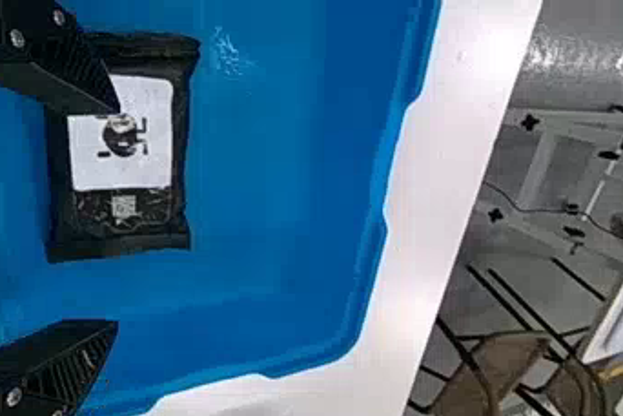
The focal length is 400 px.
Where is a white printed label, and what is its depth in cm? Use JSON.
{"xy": [121, 146], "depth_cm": 22.8}
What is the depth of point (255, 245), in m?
0.328
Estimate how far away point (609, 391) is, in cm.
327.9
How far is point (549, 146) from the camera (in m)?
1.037
